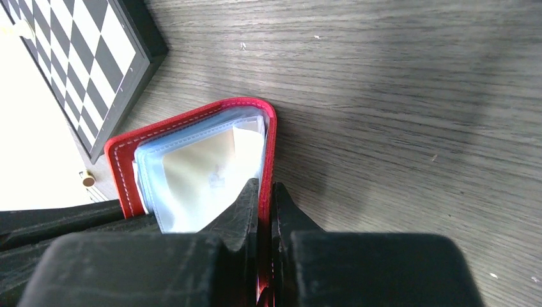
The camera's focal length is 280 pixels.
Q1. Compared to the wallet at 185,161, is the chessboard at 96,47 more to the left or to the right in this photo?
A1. Left

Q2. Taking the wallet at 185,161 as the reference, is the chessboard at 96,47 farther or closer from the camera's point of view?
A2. Farther

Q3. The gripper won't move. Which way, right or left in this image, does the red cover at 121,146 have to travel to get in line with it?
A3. Right

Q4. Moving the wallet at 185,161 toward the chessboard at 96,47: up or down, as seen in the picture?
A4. Up

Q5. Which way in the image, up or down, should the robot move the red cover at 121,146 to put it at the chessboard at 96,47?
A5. Up

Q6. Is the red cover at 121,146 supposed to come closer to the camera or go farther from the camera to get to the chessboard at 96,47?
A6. Farther

